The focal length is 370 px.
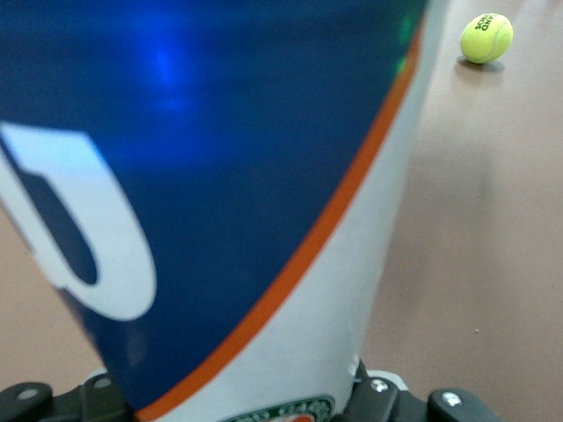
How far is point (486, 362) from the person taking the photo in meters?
0.22

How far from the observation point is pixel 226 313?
0.197 ft

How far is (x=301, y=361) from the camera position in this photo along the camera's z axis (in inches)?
2.78

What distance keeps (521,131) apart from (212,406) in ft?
1.60

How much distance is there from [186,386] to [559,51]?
0.83 m

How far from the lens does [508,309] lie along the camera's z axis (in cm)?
25.3

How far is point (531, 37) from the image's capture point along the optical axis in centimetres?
71.0

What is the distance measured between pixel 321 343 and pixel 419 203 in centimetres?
28.8

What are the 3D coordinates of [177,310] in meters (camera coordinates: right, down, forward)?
(-0.017, 0.016, 0.060)

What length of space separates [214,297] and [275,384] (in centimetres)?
2.6

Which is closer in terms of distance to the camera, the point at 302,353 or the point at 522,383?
the point at 302,353

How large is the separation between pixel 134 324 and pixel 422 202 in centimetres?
31.2

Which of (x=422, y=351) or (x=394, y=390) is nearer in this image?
(x=394, y=390)

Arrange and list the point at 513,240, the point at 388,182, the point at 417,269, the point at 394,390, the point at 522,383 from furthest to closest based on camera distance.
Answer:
the point at 513,240
the point at 417,269
the point at 522,383
the point at 394,390
the point at 388,182

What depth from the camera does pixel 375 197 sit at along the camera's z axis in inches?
2.42

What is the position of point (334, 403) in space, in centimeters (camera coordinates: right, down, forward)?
(1.3, 4.7, 8.9)

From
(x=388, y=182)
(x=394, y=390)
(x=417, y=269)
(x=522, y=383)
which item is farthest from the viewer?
(x=417, y=269)

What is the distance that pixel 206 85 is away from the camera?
1.66 inches

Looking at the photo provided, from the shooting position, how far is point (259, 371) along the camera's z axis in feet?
0.22

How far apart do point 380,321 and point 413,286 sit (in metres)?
0.04

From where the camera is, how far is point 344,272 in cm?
6.4

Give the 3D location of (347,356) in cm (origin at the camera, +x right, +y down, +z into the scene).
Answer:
(1.7, 3.8, 9.6)

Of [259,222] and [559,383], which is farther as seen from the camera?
[559,383]
